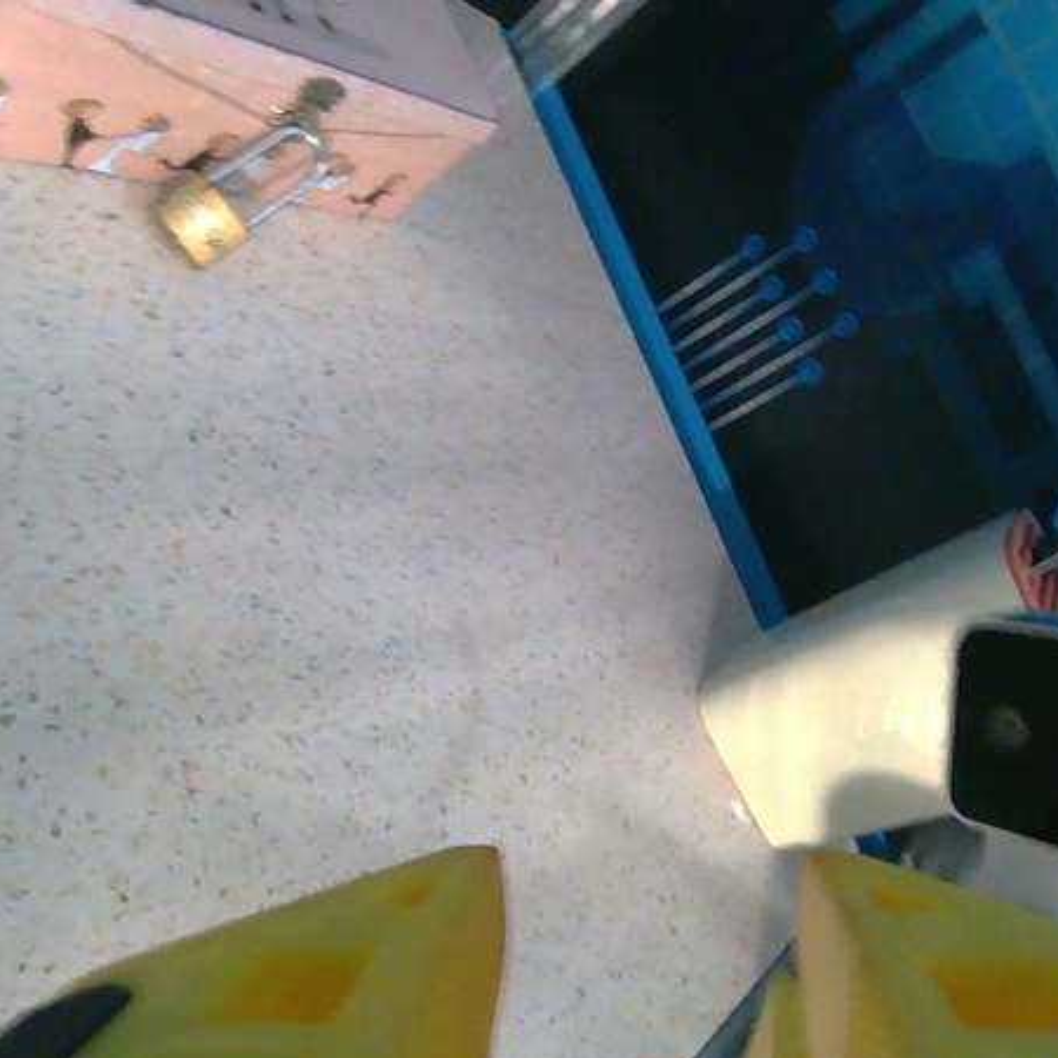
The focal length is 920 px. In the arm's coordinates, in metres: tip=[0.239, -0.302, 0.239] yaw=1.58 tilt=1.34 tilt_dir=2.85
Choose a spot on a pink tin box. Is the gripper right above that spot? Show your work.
Pink tin box: at (116, 88)
Going straight down, the gripper lands: left of the picture
Error right in the picture ≈ -0.091 m, after correcting for the viewing angle (in raw pixels, the point is right of the landing spot)
Error up in the picture ≈ 0.302 m
Picture right, in the arm's axes = (cos(yaw), sin(yaw)) = (cos(1.58), sin(1.58)) = (-0.009, 1.000)
Picture up, in the arm's axes = (-sin(yaw), cos(yaw)) = (-1.000, -0.009)
Move = error right × picture right + error up × picture up = -0.091 × (-0.009, 1.000) + 0.302 × (-1.000, -0.009) = (-0.301, -0.094) m
New position = tip + move = (0.239, -0.302) + (-0.301, -0.094) = (-0.062, -0.396) m
Length of the move = √((-0.301)² + (-0.094)²) = 0.315 m
Lined up (within 0.02 m)? 0.315 ≥ 0.02, so no
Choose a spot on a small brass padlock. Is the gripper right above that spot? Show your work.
Small brass padlock: at (210, 210)
Going straight down, the gripper lands: left of the picture
Error right in the picture ≈ -0.043 m, after correcting for the viewing angle (in raw pixels, the point is right of the landing spot)
Error up in the picture ≈ 0.314 m
Picture right, in the arm's axes = (cos(yaw), sin(yaw)) = (cos(1.58), sin(1.58)) = (-0.009, 1.000)
Picture up, in the arm's axes = (-sin(yaw), cos(yaw)) = (-1.000, -0.009)
Move = error right × picture right + error up × picture up = -0.043 × (-0.009, 1.000) + 0.314 × (-1.000, -0.009) = (-0.314, -0.046) m
New position = tip + move = (0.239, -0.302) + (-0.314, -0.046) = (-0.075, -0.348) m
Length of the move = √((-0.314)² + (-0.046)²) = 0.317 m
Lined up (within 0.02 m)? 0.317 ≥ 0.02, so no
